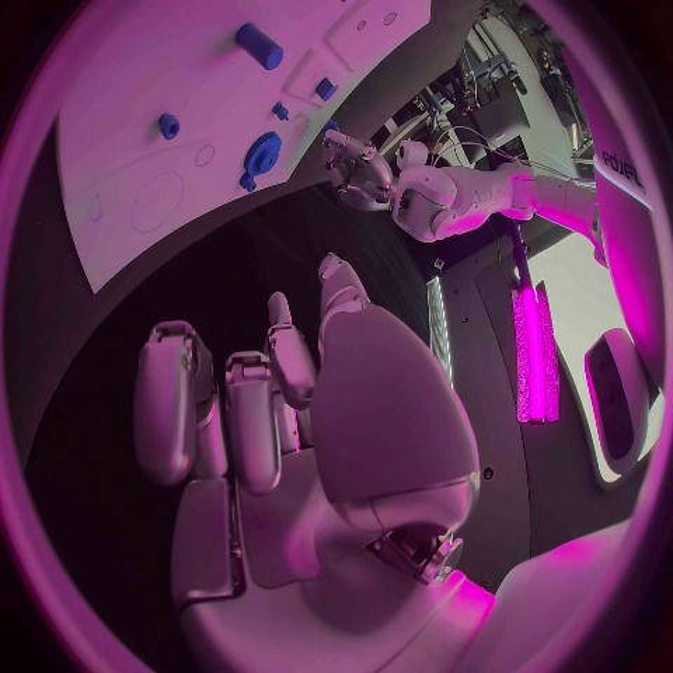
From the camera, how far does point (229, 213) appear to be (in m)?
0.311

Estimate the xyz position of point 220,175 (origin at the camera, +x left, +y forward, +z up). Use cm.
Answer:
(14.8, 19.3, 17.1)

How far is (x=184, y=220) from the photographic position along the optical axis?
193 mm

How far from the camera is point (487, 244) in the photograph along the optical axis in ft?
6.502

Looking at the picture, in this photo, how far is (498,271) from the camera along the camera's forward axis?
1681mm

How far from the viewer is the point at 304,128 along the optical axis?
0.249 m

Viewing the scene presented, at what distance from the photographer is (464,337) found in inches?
63.57

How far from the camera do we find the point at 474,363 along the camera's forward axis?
1413mm

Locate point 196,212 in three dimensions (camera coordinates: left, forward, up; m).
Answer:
(0.190, 0.207, 0.141)

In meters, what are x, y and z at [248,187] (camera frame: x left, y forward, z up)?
(0.129, 0.245, 0.187)

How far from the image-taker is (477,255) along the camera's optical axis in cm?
201.6

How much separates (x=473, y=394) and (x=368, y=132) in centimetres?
162.9

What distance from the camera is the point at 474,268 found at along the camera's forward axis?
1949 millimetres
